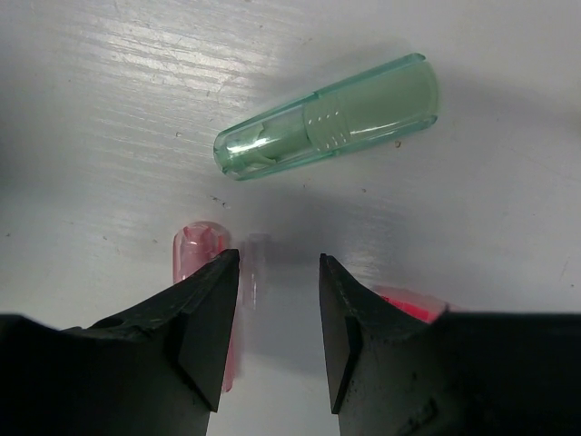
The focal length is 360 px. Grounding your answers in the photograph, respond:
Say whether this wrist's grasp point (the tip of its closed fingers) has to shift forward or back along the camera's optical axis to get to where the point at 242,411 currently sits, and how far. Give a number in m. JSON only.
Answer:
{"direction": "forward", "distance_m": 0.039}

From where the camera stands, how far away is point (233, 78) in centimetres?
13.5

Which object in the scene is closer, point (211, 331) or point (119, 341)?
point (119, 341)

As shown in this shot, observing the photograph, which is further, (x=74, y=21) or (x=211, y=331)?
(x=74, y=21)

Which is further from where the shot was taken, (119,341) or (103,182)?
(103,182)

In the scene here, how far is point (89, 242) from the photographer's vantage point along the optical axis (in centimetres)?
15.6

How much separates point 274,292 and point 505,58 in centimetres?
13.4

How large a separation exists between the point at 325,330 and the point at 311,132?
7.0 cm

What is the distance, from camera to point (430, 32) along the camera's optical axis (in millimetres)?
131

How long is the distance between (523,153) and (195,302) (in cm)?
14.0

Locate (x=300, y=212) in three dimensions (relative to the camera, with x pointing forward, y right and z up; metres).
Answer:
(0.153, 0.004, 0.004)

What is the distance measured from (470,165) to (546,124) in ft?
0.11

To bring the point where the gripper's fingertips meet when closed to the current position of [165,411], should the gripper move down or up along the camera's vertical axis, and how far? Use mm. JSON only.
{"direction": "down", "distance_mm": 22}

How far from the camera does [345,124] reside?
0.13m

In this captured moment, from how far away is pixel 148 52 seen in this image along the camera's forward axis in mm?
132

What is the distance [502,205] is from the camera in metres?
0.15

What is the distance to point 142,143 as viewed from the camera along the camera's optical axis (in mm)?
143

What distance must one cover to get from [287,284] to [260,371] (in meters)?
0.05

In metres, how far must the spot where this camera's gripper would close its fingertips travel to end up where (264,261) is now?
0.01

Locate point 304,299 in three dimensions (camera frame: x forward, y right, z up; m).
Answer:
(0.166, 0.007, -0.036)

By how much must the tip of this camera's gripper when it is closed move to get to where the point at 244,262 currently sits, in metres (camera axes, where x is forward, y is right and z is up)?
(0.010, -0.014, -0.002)

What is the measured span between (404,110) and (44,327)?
12.3cm

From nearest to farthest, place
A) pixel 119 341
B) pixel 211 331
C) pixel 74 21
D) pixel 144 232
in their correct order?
pixel 119 341 < pixel 211 331 < pixel 74 21 < pixel 144 232

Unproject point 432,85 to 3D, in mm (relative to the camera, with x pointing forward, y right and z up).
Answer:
(126, 50, 48)

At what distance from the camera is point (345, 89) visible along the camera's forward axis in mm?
127

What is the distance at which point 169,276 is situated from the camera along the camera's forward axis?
162 mm

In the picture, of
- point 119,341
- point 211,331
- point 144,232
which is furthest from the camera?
point 144,232
